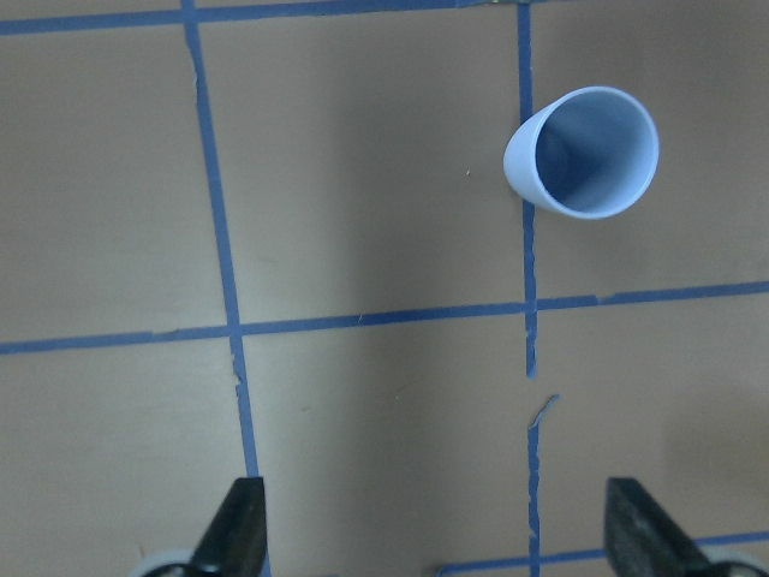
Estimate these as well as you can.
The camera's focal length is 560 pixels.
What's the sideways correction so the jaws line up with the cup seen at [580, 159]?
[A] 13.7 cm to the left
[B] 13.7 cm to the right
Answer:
[B]
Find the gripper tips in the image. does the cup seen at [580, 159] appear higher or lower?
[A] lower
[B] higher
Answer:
[B]
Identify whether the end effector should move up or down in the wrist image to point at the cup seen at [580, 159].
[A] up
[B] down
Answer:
[A]
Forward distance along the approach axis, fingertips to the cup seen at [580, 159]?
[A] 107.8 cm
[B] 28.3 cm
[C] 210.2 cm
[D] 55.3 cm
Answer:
[B]
